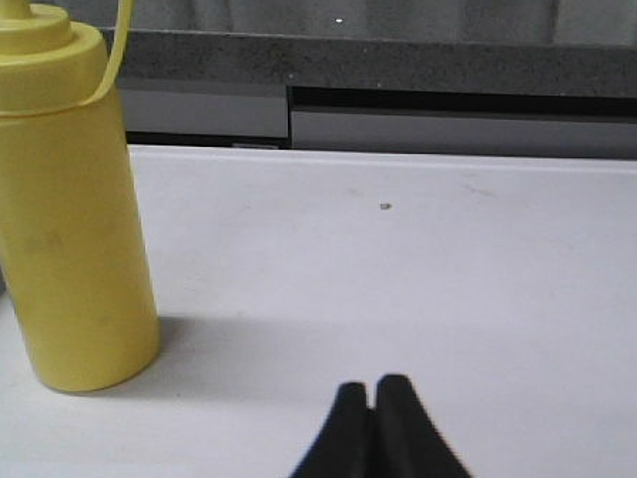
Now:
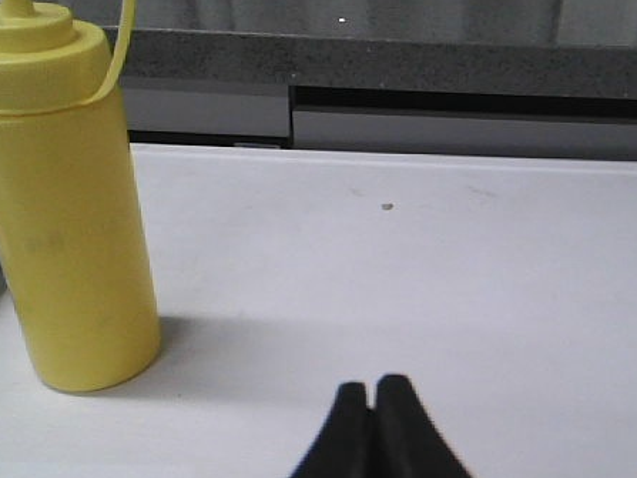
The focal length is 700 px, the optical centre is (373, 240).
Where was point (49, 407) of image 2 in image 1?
[48, 407]
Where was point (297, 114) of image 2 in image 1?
[295, 115]
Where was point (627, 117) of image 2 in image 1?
[625, 116]
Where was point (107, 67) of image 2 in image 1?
[104, 68]
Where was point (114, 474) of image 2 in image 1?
[114, 474]
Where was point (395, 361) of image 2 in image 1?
[394, 361]
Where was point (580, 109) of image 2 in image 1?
[578, 108]
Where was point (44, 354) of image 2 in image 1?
[44, 355]
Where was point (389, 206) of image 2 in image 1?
[387, 205]
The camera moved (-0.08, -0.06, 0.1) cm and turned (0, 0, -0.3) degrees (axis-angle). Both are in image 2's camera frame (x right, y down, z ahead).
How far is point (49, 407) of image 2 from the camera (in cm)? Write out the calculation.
In image 1: (48, 407)
Lens distortion: small
Corrected for the turn = (48, 407) rotated by (0, 0, 0.3) degrees = (47, 405)
Parallax in x = 47 − 49 = -2 px, too small to triangulate
Depth ≈ 33.2 cm
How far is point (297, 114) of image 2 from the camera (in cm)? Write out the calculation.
In image 1: (295, 115)
Lens distortion: small
Corrected for the turn = (295, 115) rotated by (0, 0, 0.3) degrees = (296, 115)
Parallax in x = 296 − 297 = -1 px, too small to triangulate
Depth ≈ 57.9 cm
